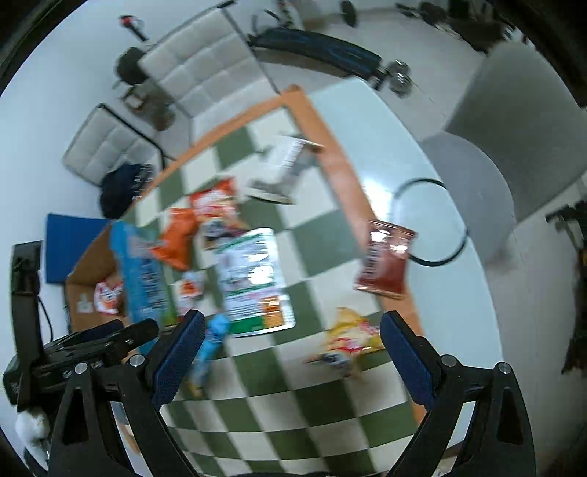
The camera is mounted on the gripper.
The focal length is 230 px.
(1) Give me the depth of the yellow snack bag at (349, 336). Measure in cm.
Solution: Roughly 26.4 cm
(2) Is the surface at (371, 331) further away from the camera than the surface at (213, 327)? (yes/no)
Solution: No
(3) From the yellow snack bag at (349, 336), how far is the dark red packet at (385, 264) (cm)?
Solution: Roughly 10.4 cm
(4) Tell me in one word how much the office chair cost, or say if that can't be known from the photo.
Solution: Unknown
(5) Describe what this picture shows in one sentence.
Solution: A black gripper reaches over a table with a checkered surface, where several colourful packets are scattered near a cardboard box, with chairs around it.
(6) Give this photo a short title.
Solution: Gripper above scattered packets
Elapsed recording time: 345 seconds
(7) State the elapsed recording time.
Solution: The elapsed recording time is 345 seconds.
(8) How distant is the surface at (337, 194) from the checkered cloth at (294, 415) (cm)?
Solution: Roughly 35.2 cm
